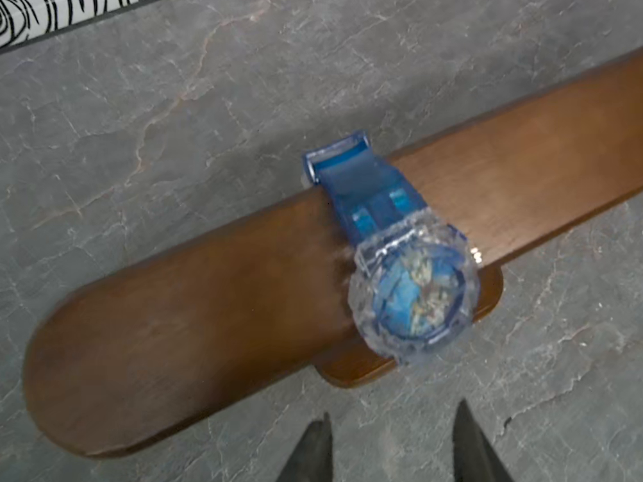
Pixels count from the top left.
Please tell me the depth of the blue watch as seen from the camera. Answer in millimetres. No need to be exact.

Approx. 115 millimetres.

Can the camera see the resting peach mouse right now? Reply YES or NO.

NO.

